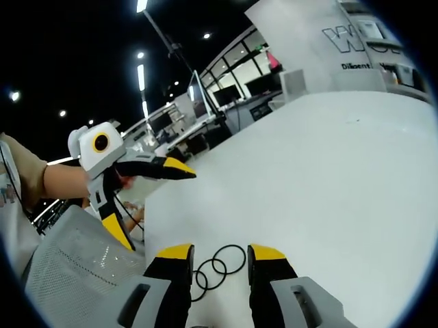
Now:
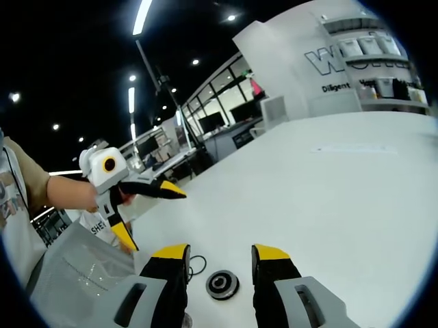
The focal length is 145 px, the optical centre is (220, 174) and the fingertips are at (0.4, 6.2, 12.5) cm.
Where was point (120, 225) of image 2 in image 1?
[112, 218]
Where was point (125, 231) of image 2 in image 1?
[118, 225]
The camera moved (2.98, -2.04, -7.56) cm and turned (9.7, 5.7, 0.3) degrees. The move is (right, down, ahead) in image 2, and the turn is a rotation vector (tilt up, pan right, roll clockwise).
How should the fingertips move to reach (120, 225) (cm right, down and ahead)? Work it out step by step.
Match in image 1: (112, 218)
Lens distortion: significant, but it mostly cancels in the depth
With the camera's turn undone = (112, 218) rotated by (-9.7, -5.7, -0.3) degrees = (78, 253)
Shift in x = 78 - 120 = -42 px
Pixels from centre = 78 - 220 = -142 px
Depth = (focal length * move right - pixels from centre * move ahead) / shift = (145 * 2.98 - (-142) * (-7.56)) / (-42) = (432.1 - 1073.52) / (-42) = -641.42 / (-42) = 15.3 cm
Right of the camera ~ -13.5 cm
Down from the camera ~ 6.9 cm
Offset = (right, down, depth) - fingertips = (-13.5, 6.9, 15.3) - (0.4, 6.2, 12.5) = (-13.9, 0.7, 2.8) cm
Between the fingers? no
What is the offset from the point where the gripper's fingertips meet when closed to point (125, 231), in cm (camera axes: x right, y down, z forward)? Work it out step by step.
Match in image 1: (118, 225)
Lens distortion: significant, but it mostly cancels in the depth
With the camera's turn undone = (118, 225) rotated by (-9.7, -5.7, -0.3) degrees = (85, 261)
Shift in x = 85 - 125 = -40 px
Pixels from centre = 85 - 220 = -135 px
Depth = (focal length * move right - pixels from centre * move ahead) / shift = (145 * 2.98 - (-135) * (-7.56)) / (-40) = (432.1 - 1020.6) / (-40) = -588.5 / (-40) = 14.7 cm
Right of the camera ~ -12.2 cm
Down from the camera ~ 7.4 cm
Offset = (right, down, depth) - fingertips = (-12.2, 7.4, 14.7) - (0.4, 6.2, 12.5) = (-12.6, 1.2, 2.2) cm
Between the fingers? no
